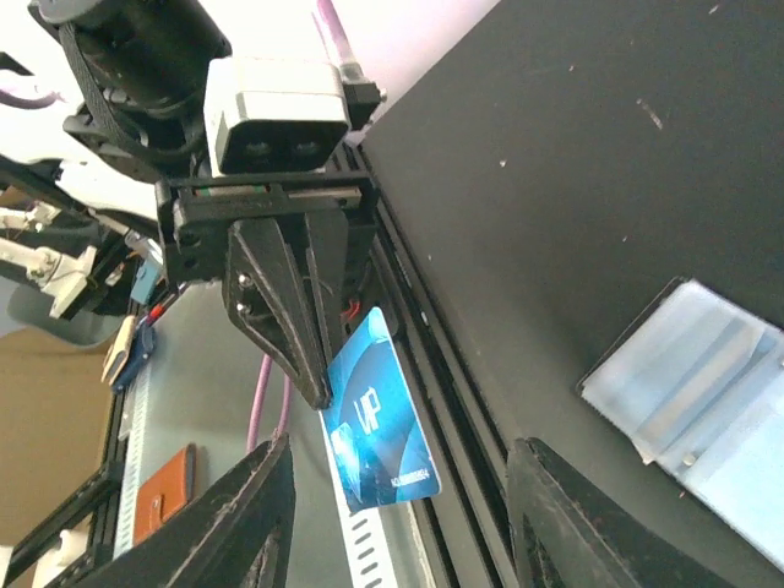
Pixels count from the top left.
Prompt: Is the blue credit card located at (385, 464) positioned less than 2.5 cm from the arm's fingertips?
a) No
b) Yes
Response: a

